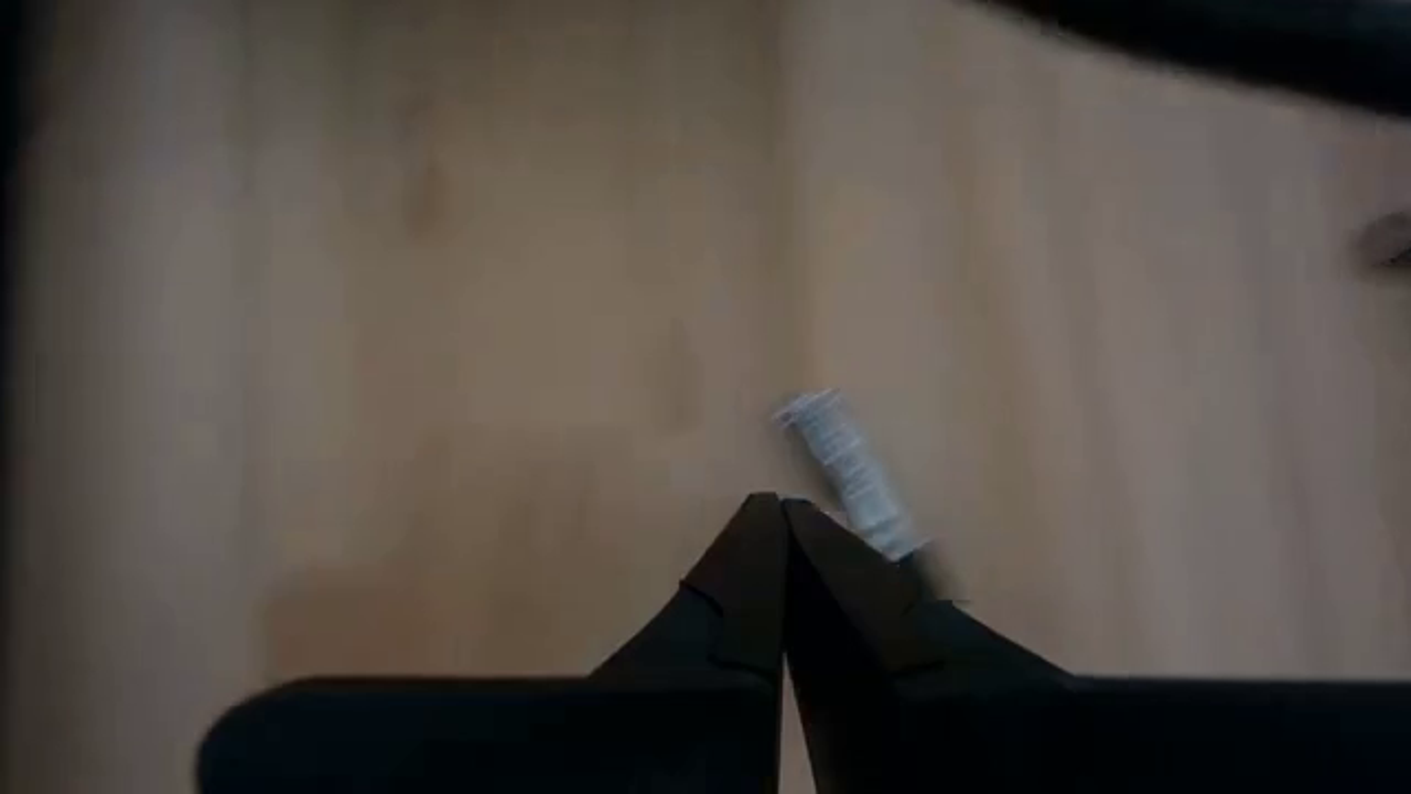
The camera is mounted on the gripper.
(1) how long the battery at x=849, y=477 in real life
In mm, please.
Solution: 32 millimeters
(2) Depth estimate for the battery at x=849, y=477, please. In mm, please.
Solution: 119 millimeters
